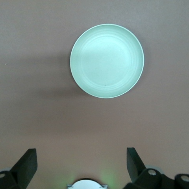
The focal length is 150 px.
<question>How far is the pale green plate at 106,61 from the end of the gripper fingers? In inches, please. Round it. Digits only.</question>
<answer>14</answer>
